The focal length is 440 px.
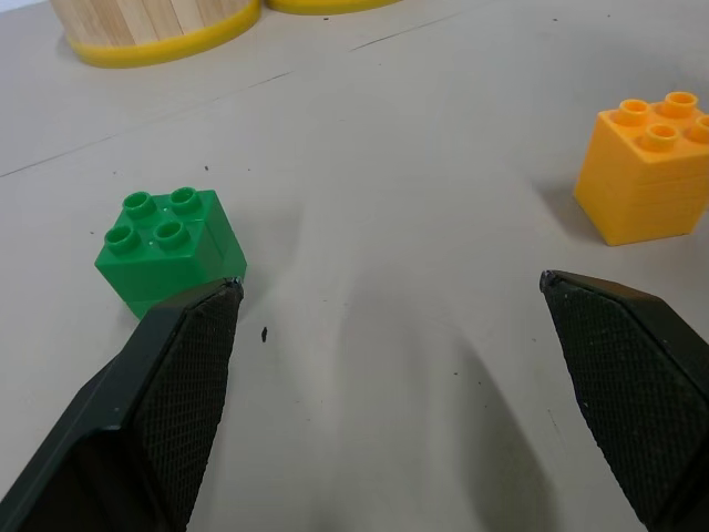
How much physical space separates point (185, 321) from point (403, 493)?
7.0 cm

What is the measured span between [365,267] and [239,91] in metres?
0.192

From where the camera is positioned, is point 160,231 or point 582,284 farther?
point 160,231

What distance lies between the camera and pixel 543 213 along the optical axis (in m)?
0.168

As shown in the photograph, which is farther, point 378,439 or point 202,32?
point 202,32

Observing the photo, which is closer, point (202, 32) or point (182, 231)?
point (182, 231)

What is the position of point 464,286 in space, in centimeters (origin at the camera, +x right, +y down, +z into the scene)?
(3.7, 0.7, 14.8)

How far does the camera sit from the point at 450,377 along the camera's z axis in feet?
0.413

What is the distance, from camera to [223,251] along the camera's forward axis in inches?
5.77

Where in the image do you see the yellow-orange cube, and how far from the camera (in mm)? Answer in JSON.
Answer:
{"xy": [648, 169], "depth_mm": 131}

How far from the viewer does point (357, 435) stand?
0.118m

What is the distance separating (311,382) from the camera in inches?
5.16

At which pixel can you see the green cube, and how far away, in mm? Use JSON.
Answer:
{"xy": [168, 247], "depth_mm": 129}

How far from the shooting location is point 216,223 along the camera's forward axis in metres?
0.144

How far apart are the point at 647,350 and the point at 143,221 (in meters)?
0.137

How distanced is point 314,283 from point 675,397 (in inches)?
4.56

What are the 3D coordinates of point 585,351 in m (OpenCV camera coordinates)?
(0.045, 0.017, 0.084)

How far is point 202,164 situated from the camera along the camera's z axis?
0.747ft

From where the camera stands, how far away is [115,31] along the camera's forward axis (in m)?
0.314
